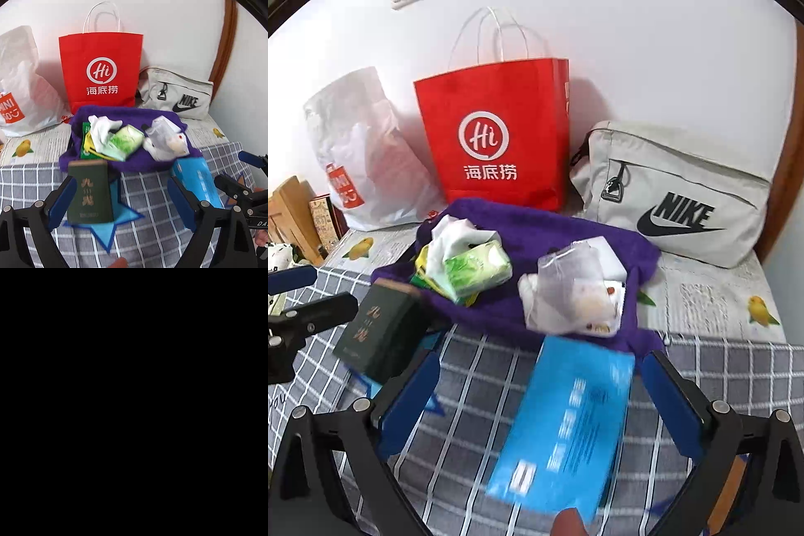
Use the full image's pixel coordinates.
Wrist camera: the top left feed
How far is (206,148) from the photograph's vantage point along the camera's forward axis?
37.7 centimetres

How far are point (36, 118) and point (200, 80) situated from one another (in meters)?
0.597

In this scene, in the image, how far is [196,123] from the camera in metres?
0.491

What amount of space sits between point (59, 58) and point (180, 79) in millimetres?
446

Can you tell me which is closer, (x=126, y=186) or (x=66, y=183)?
(x=66, y=183)

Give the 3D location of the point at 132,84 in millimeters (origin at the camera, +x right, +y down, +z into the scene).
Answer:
(-1, -158, 385)

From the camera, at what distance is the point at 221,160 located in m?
0.358

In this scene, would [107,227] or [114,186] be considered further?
[114,186]

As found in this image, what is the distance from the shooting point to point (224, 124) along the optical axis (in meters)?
0.602

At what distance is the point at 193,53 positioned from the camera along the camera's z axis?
47.3 cm

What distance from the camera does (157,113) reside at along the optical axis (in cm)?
42.9

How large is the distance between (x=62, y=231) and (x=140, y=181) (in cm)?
21.0

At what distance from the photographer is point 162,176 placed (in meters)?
0.299

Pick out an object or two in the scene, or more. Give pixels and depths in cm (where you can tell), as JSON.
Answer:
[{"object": "dark green box", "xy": [90, 192], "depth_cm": 18.7}, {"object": "purple towel-lined bin", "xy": [127, 163], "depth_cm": 26.8}, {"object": "checked cloth", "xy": [21, 185], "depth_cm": 19.4}, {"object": "white mesh pouch", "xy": [163, 140]}, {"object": "red paper bag", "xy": [101, 67], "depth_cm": 31.5}, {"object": "blue tissue pack", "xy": [196, 183], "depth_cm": 23.3}]

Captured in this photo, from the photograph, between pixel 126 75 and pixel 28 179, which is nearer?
pixel 28 179

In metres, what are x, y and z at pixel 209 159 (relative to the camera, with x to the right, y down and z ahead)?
(0.249, 0.079, 0.351)

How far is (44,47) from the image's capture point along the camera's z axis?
0.283 m

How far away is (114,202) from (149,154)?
0.156 m
